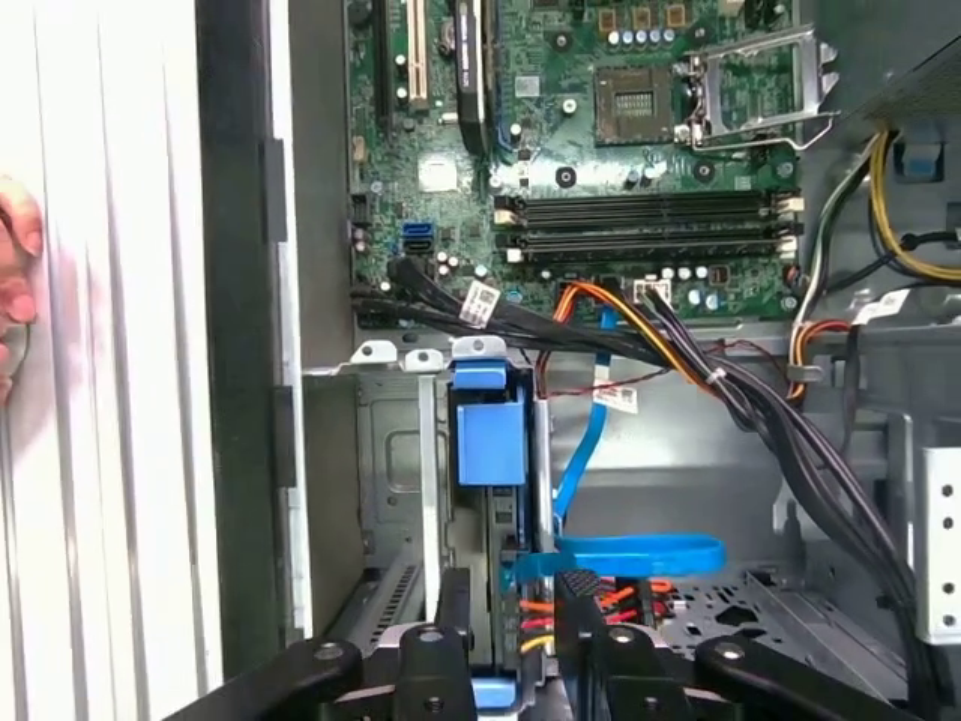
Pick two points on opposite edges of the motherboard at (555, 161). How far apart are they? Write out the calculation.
Real size ≈ 24.4 cm
Edges: (350, 161), (796, 161)
Size in pixels = 796 - 350 = 446 px
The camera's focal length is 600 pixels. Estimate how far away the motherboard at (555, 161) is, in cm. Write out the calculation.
Depth = focal length × real size / size in pixels = 600 × 24.4 / 446 = 32.8 cm
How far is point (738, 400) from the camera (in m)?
0.27
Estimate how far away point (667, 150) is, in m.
0.33
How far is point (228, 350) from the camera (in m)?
0.18
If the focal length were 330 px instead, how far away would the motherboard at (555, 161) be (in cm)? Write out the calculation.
Depth = focal length × real size / size in pixels = 330 × 24.4 / 446 = 18.1 cm
